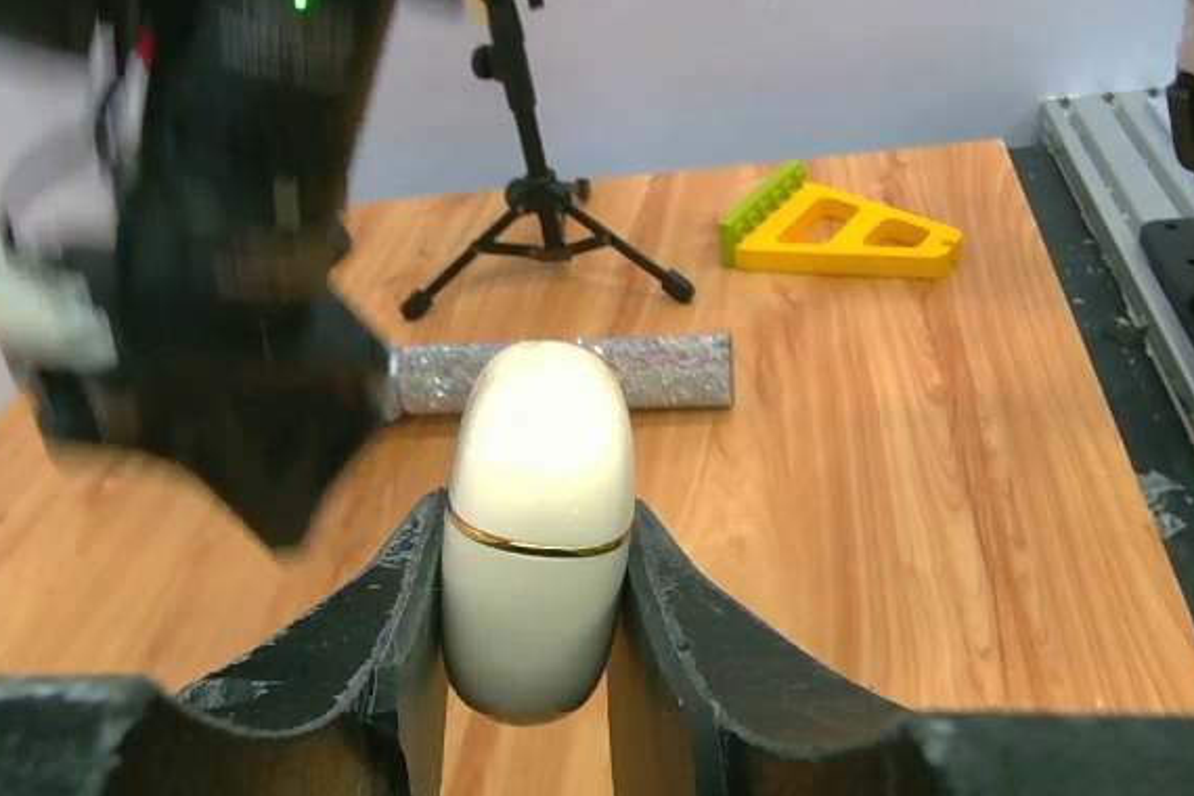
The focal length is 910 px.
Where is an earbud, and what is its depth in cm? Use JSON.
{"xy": [543, 497], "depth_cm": 10.1}
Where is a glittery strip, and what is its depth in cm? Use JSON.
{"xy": [673, 367], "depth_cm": 47.5}
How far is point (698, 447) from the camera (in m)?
0.47
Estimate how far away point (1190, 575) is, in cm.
37.3
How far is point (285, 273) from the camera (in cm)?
24.5
